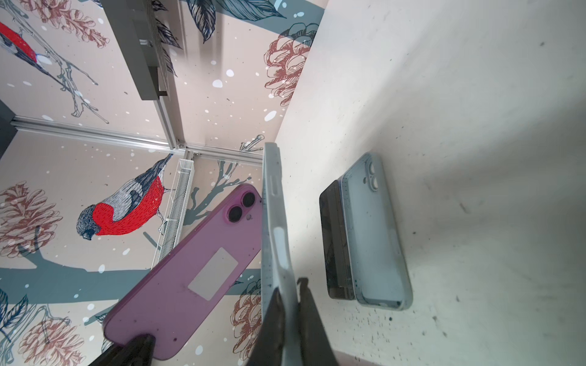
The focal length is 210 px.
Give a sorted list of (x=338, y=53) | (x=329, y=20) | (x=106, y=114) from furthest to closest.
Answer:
1. (x=106, y=114)
2. (x=329, y=20)
3. (x=338, y=53)

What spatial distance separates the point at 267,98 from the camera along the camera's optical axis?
699 millimetres

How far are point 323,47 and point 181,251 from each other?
17.82 inches

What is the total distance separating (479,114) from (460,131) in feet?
0.049

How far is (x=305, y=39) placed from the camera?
52.8 centimetres

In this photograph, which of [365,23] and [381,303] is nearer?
[381,303]

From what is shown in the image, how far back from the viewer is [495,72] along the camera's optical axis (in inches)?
5.31

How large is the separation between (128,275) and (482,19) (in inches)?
38.40

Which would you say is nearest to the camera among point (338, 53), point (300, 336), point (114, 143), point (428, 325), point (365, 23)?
point (300, 336)

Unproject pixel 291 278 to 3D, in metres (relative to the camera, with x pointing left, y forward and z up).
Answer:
(0.000, 0.091, -0.039)

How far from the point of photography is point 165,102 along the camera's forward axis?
66.1 cm

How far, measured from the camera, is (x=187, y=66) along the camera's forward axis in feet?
1.978

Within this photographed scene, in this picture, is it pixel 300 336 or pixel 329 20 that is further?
pixel 329 20

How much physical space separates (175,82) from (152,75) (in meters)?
0.233

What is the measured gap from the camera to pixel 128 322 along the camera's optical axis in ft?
0.491

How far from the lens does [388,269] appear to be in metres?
0.197

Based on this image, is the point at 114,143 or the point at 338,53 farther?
the point at 114,143

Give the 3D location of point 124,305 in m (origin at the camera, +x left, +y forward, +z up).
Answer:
(0.120, 0.148, -0.082)

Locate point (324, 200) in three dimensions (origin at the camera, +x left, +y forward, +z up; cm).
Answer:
(-5.2, 33.4, -2.6)

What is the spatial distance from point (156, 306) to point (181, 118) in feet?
2.521

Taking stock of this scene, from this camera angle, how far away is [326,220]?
0.324m

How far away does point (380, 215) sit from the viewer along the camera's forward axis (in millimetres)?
216
